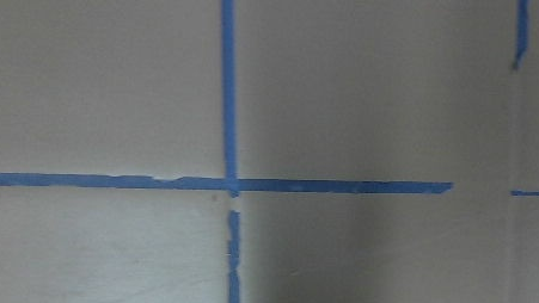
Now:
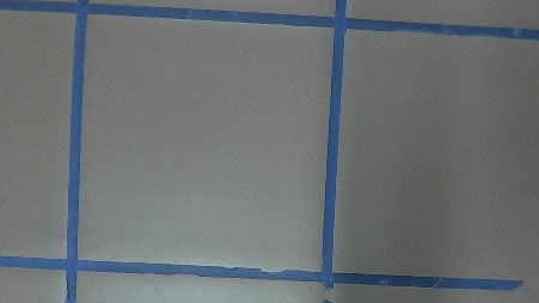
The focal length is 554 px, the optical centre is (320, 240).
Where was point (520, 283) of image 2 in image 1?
[450, 185]
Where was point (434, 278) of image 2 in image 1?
[355, 182]
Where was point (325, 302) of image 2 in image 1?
[231, 213]
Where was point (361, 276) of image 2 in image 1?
[272, 182]
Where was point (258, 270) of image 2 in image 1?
[150, 178]
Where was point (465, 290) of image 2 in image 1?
[390, 195]
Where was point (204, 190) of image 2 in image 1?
[81, 84]
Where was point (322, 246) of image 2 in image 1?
[224, 148]
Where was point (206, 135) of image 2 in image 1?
[77, 17]
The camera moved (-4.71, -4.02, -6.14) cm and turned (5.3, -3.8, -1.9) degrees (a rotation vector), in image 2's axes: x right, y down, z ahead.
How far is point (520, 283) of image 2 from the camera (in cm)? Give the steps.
Same point in image 1: (450, 185)
Lens distortion: small
Without the rotation = (450, 185) rotated by (-5.3, 3.8, 1.9) degrees = (490, 241)
Shift in y = 241 - 283 = -42 px
Pixels from centre = 241 - 240 = 1 px
Depth = (focal length * move down - pixels from centre * move ahead) / shift = (554 * (-4.02) - 1 * (-6.14)) / (-42) = (-2227.08 - (-6.14)) / (-42) = -2220.94 / (-42) = 52.9 cm
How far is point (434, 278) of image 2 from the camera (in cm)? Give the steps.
Same point in image 1: (355, 182)
Lens distortion: small
Without the rotation = (355, 182) rotated by (-5.3, 3.8, 1.9) degrees = (393, 235)
Shift in y = 235 - 278 = -43 px
Pixels from centre = 235 - 240 = -5 px
Depth = (focal length * move down - pixels from centre * move ahead) / shift = (554 * (-4.02) - (-5) * (-6.14)) / (-43) = (-2227.08 - 30.7) / (-43) = -2257.78 / (-43) = 52.5 cm
